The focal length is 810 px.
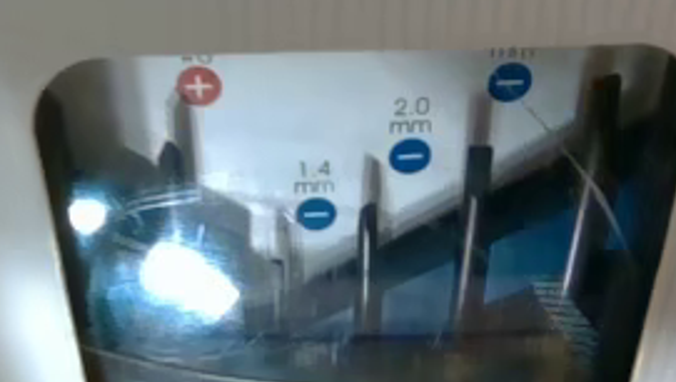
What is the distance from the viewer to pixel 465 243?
3.16 inches

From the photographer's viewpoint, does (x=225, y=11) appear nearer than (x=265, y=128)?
Yes

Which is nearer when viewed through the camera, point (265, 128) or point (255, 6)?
point (255, 6)

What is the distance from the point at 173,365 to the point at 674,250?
0.045 metres

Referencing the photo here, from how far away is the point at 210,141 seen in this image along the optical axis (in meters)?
0.076

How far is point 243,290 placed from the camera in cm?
7.9

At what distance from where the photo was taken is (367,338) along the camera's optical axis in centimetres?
8.1

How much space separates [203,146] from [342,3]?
0.027m

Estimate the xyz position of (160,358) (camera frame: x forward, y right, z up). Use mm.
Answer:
(77, -17, -16)

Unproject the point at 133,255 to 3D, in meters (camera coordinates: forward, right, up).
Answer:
(0.074, -0.019, -0.006)

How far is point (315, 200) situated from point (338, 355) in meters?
0.015

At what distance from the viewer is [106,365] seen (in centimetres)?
7.5

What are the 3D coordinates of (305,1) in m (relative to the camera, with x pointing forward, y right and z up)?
(0.054, -0.002, 0.013)

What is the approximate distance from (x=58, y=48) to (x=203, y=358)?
0.116ft

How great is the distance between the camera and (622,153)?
0.237 feet

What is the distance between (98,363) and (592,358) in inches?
1.81

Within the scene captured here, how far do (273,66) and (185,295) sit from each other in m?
0.023

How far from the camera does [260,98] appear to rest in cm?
7.4

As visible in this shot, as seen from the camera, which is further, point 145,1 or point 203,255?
point 203,255

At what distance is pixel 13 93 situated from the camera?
0.056 metres

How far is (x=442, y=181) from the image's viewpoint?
0.079m
